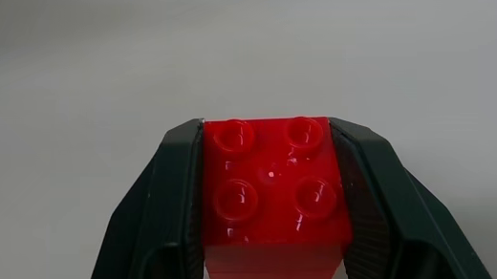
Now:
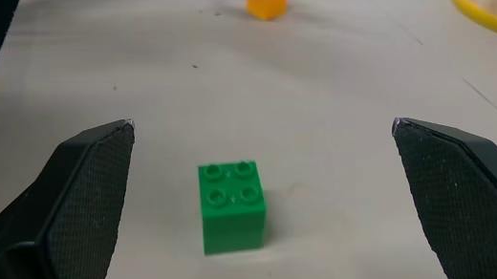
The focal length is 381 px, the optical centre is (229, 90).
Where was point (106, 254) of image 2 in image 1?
on the gripper
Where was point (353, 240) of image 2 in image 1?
[219, 21]
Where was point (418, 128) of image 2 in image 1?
on the gripper
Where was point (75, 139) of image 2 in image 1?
on the gripper
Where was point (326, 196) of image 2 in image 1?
out of view
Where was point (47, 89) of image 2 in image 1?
out of view
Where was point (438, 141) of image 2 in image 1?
on the gripper
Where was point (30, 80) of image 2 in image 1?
out of view
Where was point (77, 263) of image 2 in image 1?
on the gripper
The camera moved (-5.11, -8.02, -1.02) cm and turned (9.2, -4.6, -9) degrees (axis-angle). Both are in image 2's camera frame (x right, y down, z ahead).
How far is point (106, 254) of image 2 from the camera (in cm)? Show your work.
Match in image 1: it moves with the camera, so can't triangulate
Depth by eye ≈ 7.9 cm
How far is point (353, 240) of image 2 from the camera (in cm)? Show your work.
Match in image 1: (219, 21)
Lens distortion: small
With the camera's turn undone = (219, 21) rotated by (-9.2, 4.6, 9) degrees = (255, 84)
Parallax in y = 84 - 240 = -156 px
Pixels from centre = 84 - 90 = -6 px
Depth = (focal length * move down - pixels from centre * move ahead) / parallax = (381 * (-8.02) - (-6) * (-1.02)) / (-156) = (-3055.62 - 6.12) / (-156) = -3061.74 / (-156) = 19.6 cm
